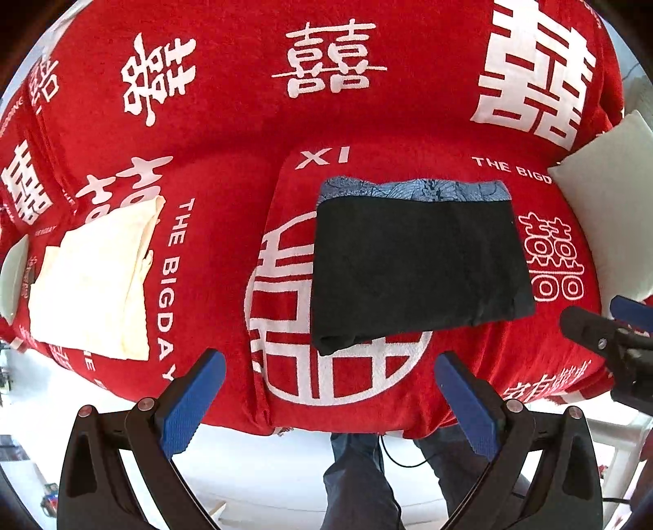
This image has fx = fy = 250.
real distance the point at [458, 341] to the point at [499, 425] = 26.6 centimeters.
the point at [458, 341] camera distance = 29.4 centimeters.
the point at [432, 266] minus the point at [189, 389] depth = 18.5 centimeters.
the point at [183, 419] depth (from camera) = 7.0 centimeters.
